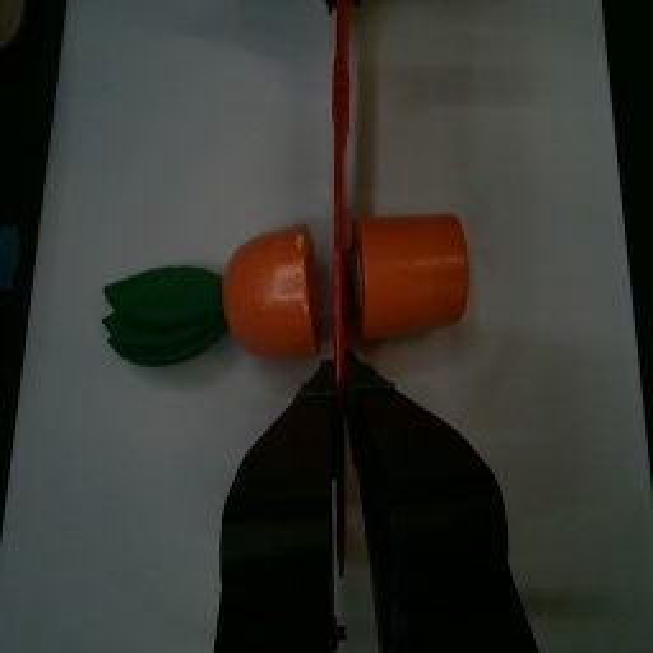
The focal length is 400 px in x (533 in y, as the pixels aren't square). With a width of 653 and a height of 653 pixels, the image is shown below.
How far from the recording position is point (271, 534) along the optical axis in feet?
0.230

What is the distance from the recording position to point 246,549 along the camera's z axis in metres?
0.070

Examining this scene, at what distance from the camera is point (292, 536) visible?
7.0cm
